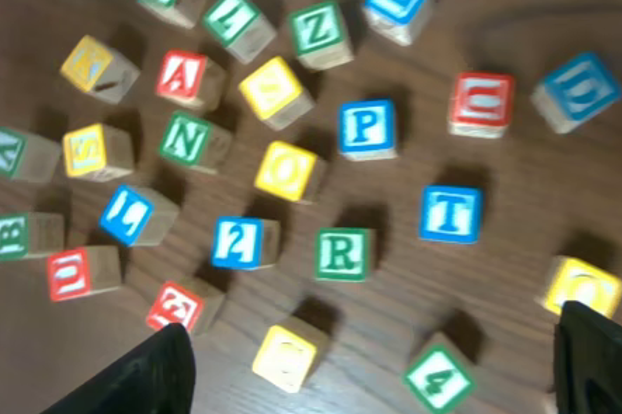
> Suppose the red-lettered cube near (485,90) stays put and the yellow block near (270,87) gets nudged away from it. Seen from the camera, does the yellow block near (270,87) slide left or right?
Left.
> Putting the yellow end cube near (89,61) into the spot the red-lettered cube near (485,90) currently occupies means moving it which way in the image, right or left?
Right.
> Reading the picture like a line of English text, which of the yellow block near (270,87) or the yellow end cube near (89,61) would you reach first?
The yellow end cube.
